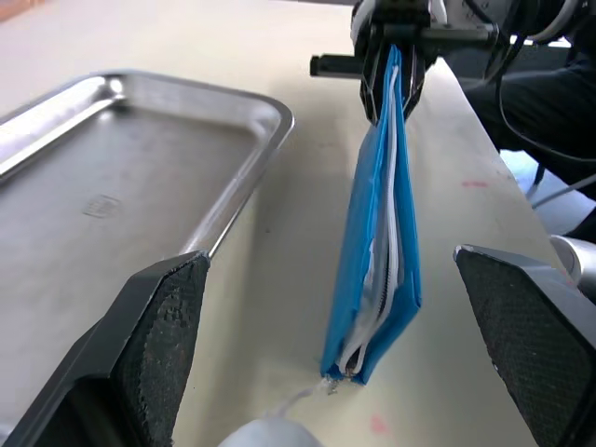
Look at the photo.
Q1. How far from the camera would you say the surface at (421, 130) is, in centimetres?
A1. 33.4 cm

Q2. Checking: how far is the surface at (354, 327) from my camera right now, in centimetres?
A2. 11.7 cm

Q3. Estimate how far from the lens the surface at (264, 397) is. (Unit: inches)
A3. 6.5 in

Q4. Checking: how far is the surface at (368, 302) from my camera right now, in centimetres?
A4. 11.6 cm

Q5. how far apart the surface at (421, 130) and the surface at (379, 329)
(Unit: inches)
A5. 10.3 in

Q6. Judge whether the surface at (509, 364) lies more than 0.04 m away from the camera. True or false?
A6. True

